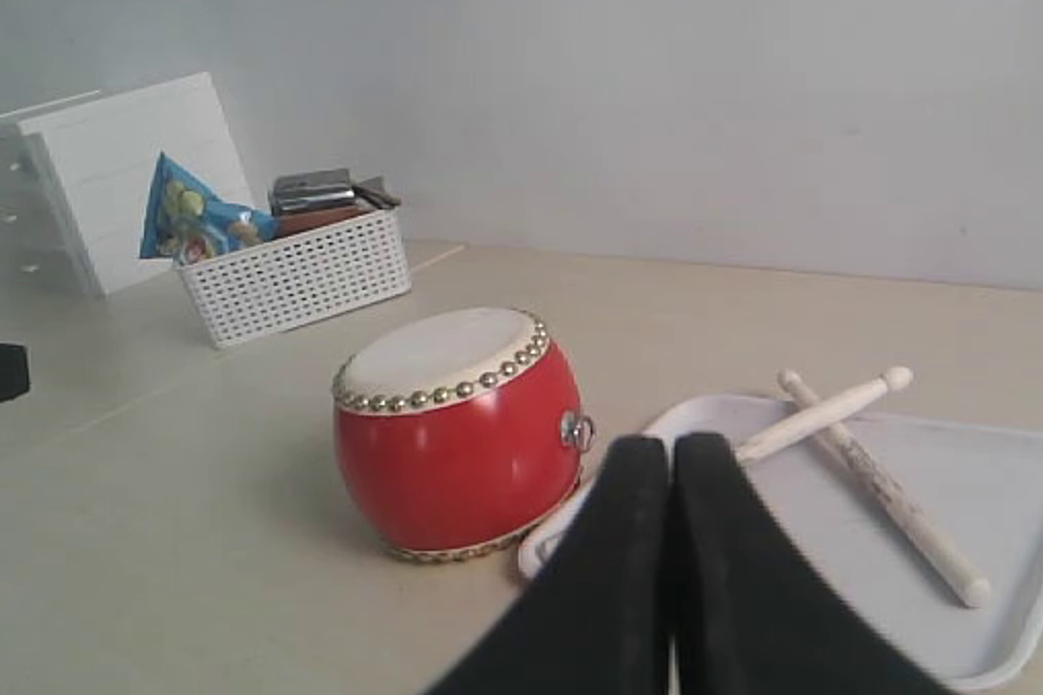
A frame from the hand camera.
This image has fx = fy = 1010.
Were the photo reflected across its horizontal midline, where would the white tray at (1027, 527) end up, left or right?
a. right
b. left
a
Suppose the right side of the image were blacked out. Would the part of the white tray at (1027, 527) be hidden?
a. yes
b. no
a
